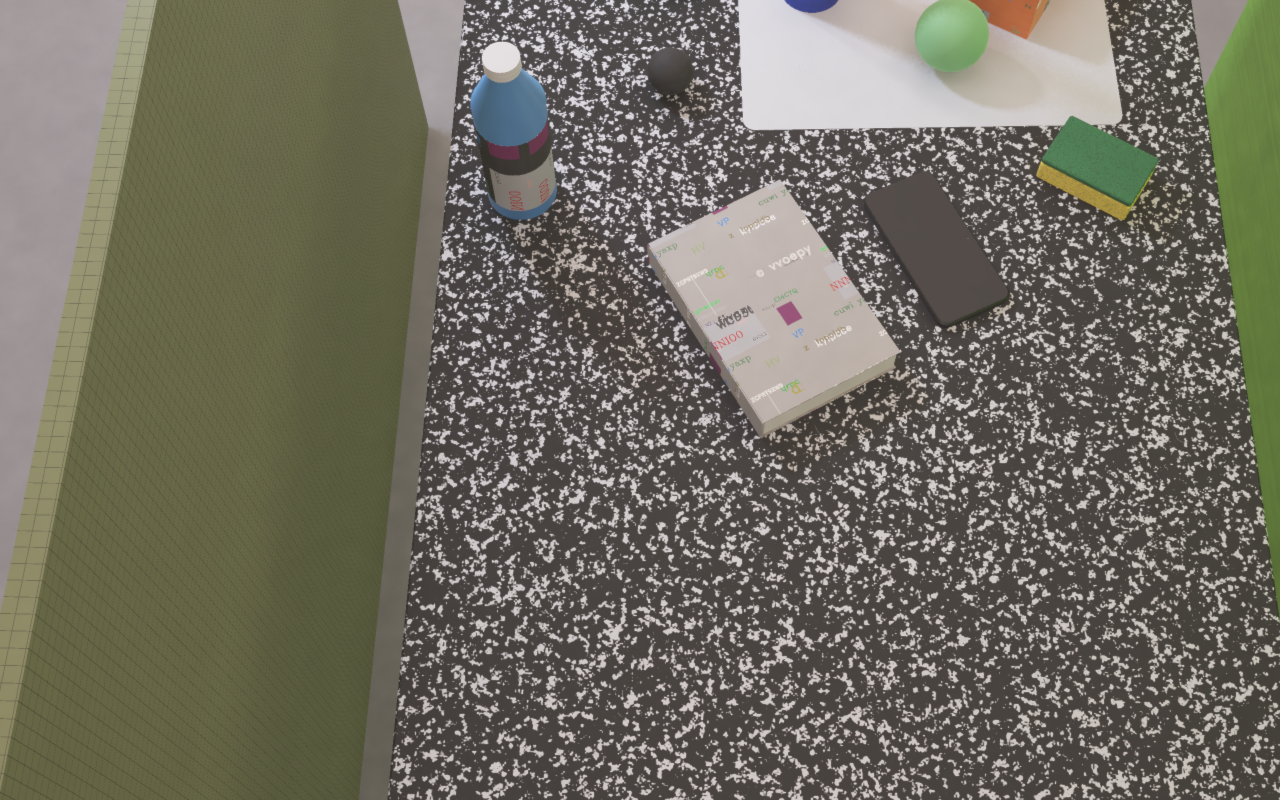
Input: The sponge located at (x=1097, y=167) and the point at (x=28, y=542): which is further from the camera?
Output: sponge located at (x=1097, y=167)
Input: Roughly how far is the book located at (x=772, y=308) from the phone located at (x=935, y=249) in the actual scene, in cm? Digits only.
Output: 16
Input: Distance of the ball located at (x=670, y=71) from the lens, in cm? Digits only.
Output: 144
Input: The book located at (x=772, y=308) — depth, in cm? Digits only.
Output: 134
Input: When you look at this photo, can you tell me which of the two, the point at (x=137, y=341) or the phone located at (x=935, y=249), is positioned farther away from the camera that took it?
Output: phone located at (x=935, y=249)
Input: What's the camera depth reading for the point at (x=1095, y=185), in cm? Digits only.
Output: 139
